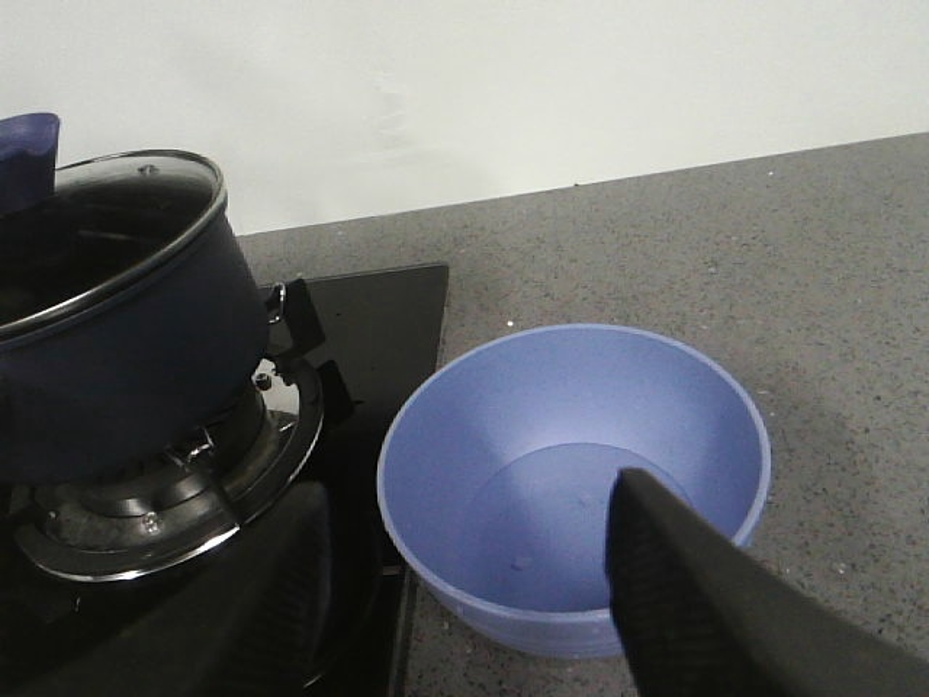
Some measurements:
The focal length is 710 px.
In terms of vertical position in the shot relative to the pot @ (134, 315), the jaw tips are further down.
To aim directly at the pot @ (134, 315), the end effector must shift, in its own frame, down.
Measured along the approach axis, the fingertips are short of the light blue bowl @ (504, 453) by 8.3 in.
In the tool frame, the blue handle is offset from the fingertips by 7.7 in to the left, 1.6 in up and 9.5 in forward.
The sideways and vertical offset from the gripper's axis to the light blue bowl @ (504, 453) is 0.8 in to the right and 4.3 in down.
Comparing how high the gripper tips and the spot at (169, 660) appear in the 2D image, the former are higher.
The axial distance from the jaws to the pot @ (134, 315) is 6.9 in.
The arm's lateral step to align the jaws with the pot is 5.2 in to the left.
